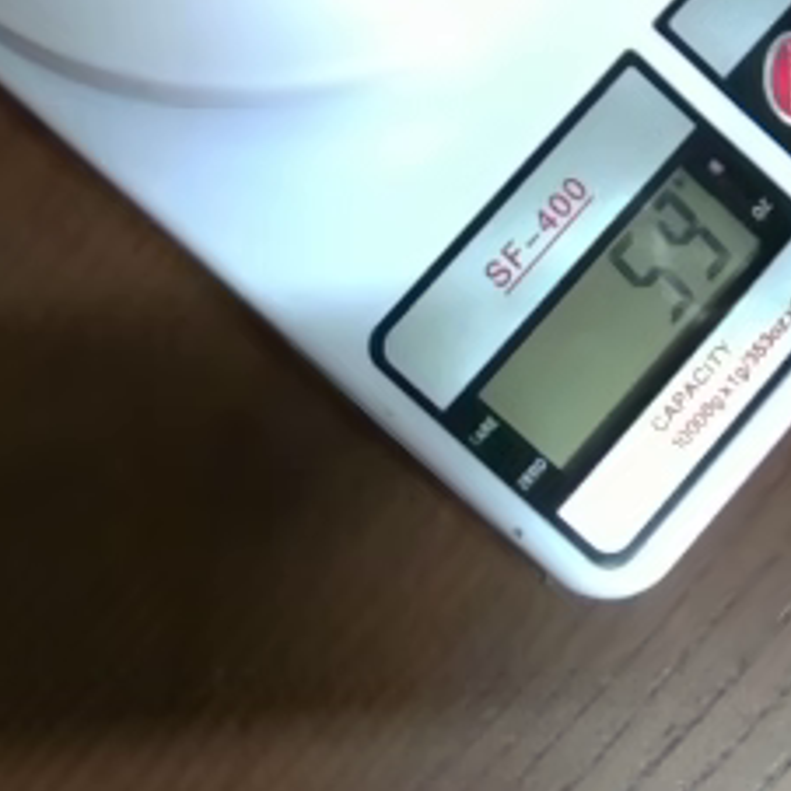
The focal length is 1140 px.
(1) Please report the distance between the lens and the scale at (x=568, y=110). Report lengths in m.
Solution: Roughly 0.188m.
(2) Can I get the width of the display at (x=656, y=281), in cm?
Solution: Best guess: 2.0cm.
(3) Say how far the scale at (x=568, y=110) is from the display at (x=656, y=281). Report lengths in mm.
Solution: roughly 32mm
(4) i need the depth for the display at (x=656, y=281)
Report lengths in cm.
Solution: 18.8cm.
